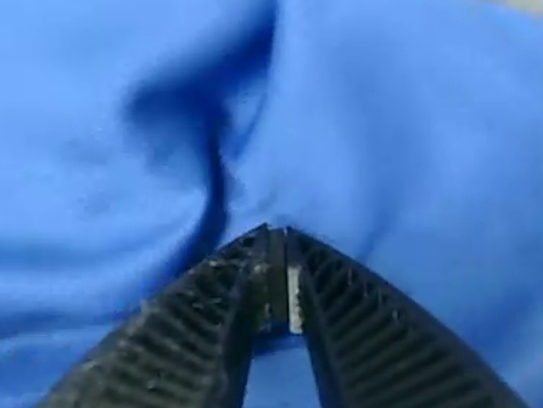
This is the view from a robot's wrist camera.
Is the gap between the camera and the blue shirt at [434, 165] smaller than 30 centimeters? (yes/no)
yes
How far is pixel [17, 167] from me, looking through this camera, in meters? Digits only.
0.126
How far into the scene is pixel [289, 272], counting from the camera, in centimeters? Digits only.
12.2
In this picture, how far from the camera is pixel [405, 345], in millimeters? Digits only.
99
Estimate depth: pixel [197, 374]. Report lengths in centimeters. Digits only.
9.5
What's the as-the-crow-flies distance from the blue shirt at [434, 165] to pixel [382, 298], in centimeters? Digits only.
2.9
